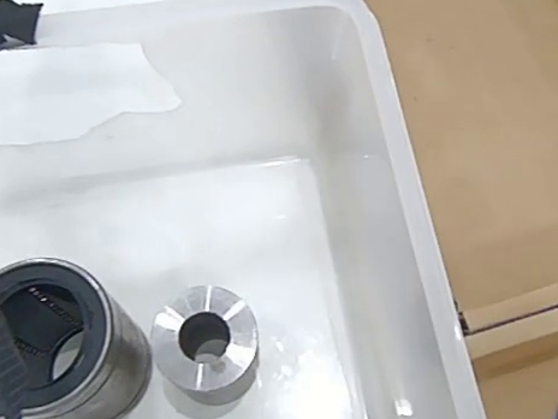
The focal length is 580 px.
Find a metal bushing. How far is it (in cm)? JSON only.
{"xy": [203, 337], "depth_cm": 21.7}
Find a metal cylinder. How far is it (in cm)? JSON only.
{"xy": [85, 355], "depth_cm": 18.4}
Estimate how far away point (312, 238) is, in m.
0.274
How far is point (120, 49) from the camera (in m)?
0.207
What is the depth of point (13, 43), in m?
0.196
